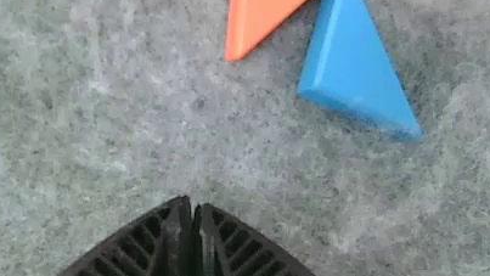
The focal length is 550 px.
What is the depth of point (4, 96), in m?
0.121
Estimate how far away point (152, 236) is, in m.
0.112
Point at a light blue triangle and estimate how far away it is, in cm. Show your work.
Location: (356, 61)
Edge pixels: (297, 89), (385, 51)
Span in the image = sqrt((385 - 297)^2 + (89 - 51)^2) = 96 px
Actual span: about 2.4 cm
Depth = focal length * actual span / span in the image = 550 * 2.4 / 96 = 13.8 cm
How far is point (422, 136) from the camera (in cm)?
14.7
